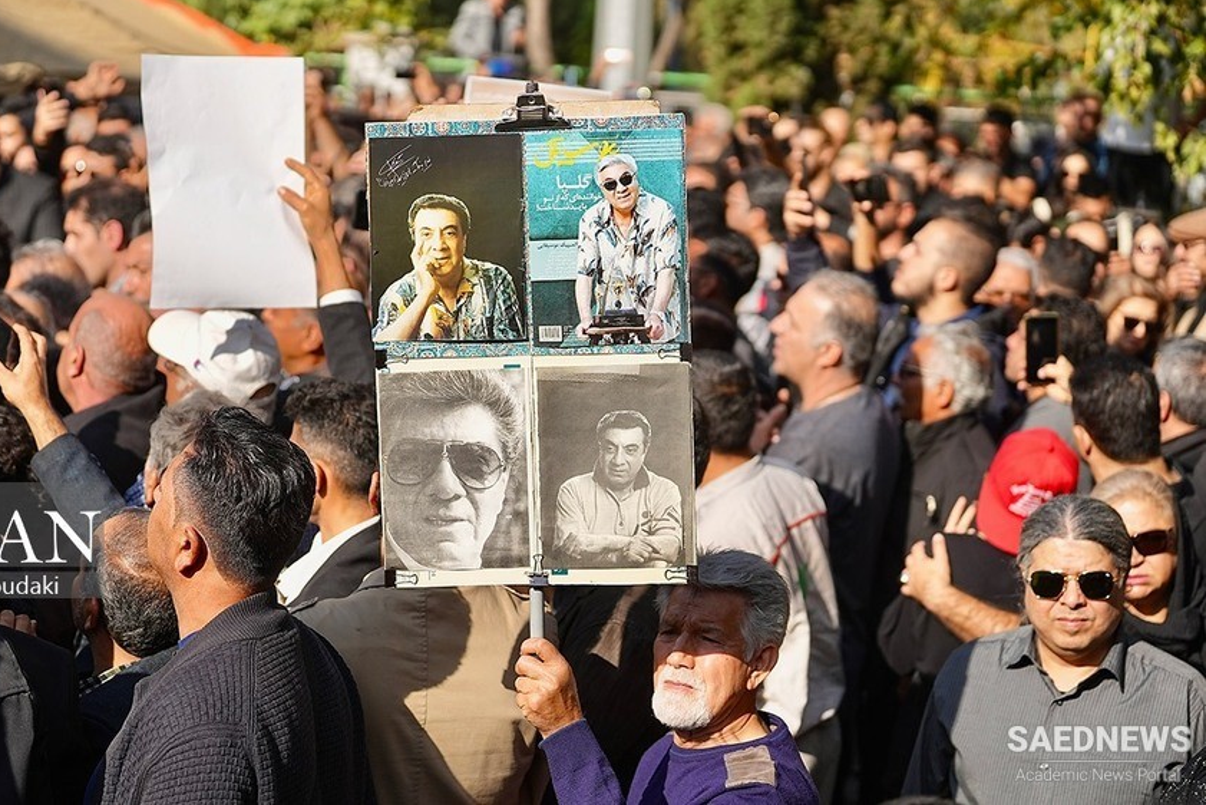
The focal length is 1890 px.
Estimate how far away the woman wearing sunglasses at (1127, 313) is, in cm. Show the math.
Endpoints: (1132, 273), (1132, 357)
Real span ≈ 35.3 cm
Span in pixels = 357 - 273 = 84 px
Depth = focal length × real span / span in pixels = 1890 × 35.3 / 84 = 794.2 cm
